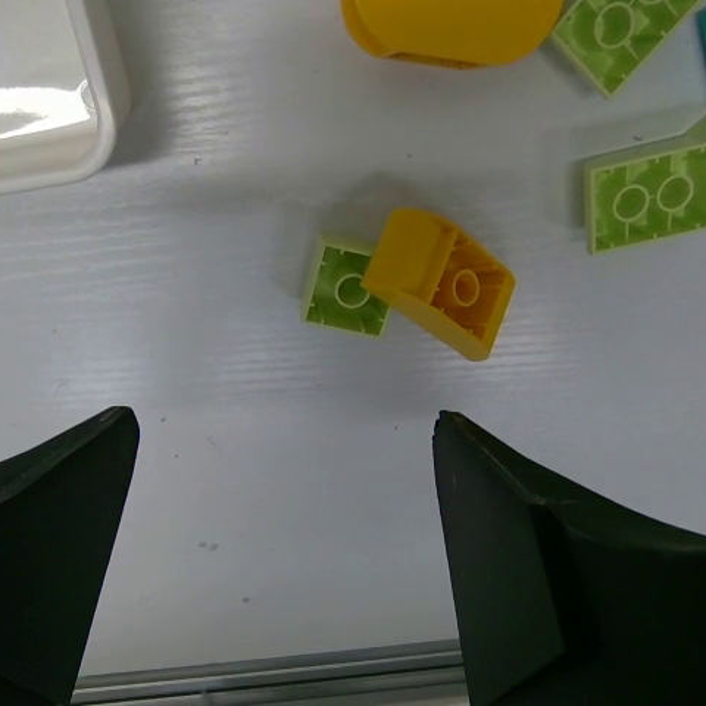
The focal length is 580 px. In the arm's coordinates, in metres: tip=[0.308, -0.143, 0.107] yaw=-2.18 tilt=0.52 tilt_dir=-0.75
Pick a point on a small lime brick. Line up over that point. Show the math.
Small lime brick: pixel (346, 287)
Where the gripper would land: (267, 316)
Error right in the image ≈ 0.029 m
Error up in the image ≈ 0.018 m
Image right, in the arm's axes = (cos(yaw), sin(yaw)) = (cos(-2.18), sin(-2.18)) = (-0.572, -0.820)
Image up, in the arm's axes = (-sin(yaw), cos(yaw)) = (0.820, -0.572)
Move = error right × image right + error up × image up = 0.029 × (-0.572, -0.820) + 0.018 × (0.820, -0.572) = (-0.002, -0.034) m
Target = tip + move = (0.308, -0.143) + (-0.002, -0.034) = (0.306, -0.177) m
Distance to move = √((-0.002)² + (-0.034)²) = 0.034 m
Lined up already (within 0.02 m)? 0.034 ≥ 0.02, so no
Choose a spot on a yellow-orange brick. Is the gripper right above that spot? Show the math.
Yellow-orange brick: pixel (441, 281)
Where the gripper would land: (267, 316)
Error right in the image ≈ 0.062 m
Error up in the image ≈ 0.021 m
Image right, in the arm's axes = (cos(yaw), sin(yaw)) = (cos(-2.18), sin(-2.18)) = (-0.572, -0.820)
Image up, in the arm's axes = (-sin(yaw), cos(yaw)) = (0.820, -0.572)
Move = error right × image right + error up × image up = 0.062 × (-0.572, -0.820) + 0.021 × (0.820, -0.572) = (-0.018, -0.063) m
Target = tip + move = (0.308, -0.143) + (-0.018, -0.063) = (0.290, -0.206) m
Distance to move = √((-0.018)² + (-0.063)²) = 0.066 m
Lined up (within 0.02 m)? 0.066 ≥ 0.02, so no
